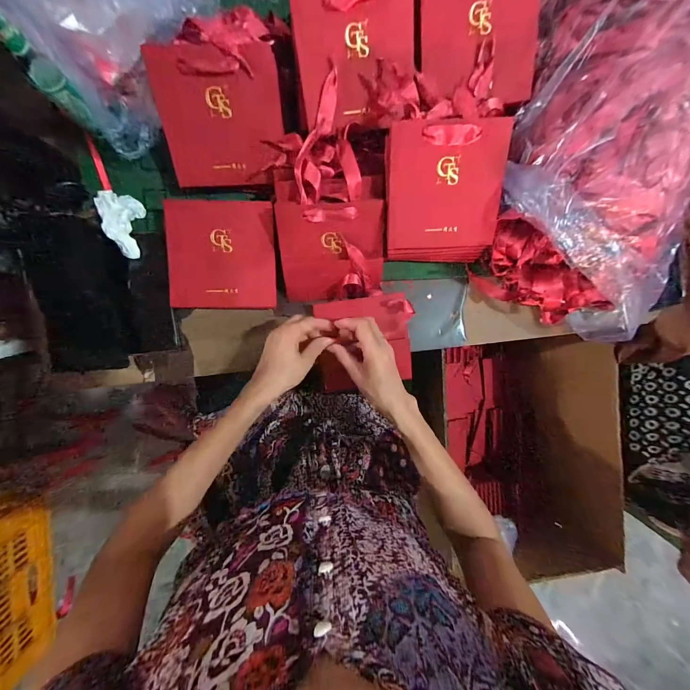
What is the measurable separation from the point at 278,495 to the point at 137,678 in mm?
163

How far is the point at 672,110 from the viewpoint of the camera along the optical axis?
0.34m

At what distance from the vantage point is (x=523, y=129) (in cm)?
40.7

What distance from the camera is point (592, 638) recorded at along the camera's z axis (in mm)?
1103

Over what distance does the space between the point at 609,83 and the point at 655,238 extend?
0.19 meters

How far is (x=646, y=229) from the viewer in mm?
373

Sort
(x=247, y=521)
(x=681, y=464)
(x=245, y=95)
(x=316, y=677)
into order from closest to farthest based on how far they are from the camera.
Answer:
(x=316, y=677)
(x=247, y=521)
(x=245, y=95)
(x=681, y=464)

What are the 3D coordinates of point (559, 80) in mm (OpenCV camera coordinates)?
(265, -328, 383)

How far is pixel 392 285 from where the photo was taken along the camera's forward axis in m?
0.49

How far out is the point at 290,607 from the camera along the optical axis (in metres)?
0.23

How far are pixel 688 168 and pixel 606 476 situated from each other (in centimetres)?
58.2

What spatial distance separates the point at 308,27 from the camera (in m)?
0.35

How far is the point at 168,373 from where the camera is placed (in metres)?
0.46

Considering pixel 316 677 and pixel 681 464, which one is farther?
pixel 681 464

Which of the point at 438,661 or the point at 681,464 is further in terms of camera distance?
the point at 681,464

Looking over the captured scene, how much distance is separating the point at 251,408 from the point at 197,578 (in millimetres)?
165

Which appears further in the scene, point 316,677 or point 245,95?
point 245,95

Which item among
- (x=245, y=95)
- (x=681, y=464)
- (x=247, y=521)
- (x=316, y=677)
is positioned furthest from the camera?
(x=681, y=464)

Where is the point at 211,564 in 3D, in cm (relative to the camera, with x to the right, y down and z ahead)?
(-12.7, 21.0, 29.5)

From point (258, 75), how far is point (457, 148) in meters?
0.24

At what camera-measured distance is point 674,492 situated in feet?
2.03

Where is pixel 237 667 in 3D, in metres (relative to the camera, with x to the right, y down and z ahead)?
(-0.069, 0.207, 0.198)

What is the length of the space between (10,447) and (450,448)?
118.2 cm
